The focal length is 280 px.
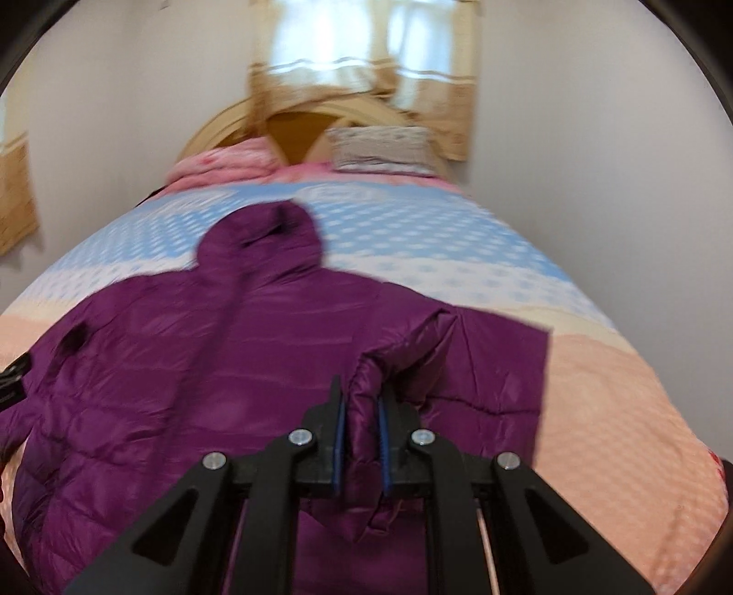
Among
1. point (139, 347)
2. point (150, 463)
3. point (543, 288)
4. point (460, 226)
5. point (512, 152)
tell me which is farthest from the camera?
point (512, 152)

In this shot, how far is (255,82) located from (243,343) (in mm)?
1569

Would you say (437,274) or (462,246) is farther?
(462,246)

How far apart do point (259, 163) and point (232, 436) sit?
49.23 inches

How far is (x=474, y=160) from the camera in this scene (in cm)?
140.2

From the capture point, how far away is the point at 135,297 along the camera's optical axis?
304mm

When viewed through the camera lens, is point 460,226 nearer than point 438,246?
No

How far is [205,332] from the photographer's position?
10.61 inches

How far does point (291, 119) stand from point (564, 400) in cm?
164.6

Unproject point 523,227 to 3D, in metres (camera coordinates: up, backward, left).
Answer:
(0.535, -1.502, -1.045)

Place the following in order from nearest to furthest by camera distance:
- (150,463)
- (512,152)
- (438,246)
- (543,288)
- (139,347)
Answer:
(150,463)
(139,347)
(543,288)
(438,246)
(512,152)

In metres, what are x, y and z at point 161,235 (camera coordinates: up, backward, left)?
(0.191, -0.557, 0.488)

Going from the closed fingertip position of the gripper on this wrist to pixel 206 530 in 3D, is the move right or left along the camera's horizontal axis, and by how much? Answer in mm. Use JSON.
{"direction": "left", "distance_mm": 33}

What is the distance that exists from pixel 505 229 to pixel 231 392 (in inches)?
29.44

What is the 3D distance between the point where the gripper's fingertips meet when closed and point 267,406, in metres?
0.108

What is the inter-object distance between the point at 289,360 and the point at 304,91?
5.005 feet

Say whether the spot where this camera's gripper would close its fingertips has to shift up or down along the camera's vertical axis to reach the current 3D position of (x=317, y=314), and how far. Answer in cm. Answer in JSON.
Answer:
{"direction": "up", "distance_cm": 3.4}

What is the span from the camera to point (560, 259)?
3.829ft

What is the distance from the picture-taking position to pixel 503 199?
1515mm

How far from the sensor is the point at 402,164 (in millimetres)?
1216

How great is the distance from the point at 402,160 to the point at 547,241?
89.1cm

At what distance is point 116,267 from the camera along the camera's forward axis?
1.390 feet

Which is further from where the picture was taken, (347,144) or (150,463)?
(347,144)

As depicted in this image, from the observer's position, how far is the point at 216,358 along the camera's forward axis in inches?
9.47

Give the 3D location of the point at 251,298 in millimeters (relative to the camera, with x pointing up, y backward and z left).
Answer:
(16, -321, 127)

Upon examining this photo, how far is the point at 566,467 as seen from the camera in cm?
15.8

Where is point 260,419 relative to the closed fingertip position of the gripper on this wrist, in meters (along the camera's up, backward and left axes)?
(-0.044, -0.062, 0.073)
